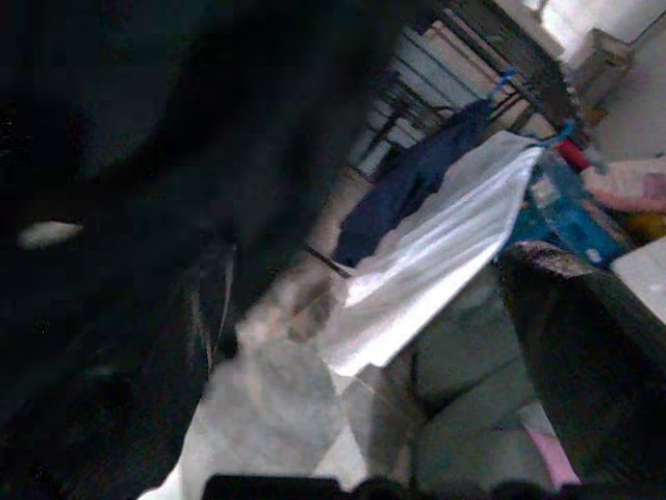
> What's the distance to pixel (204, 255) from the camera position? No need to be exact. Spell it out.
Three inches
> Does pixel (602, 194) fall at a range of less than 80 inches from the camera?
Yes
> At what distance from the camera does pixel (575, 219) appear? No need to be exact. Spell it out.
Forty inches
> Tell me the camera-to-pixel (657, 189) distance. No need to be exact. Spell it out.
Forty-four inches
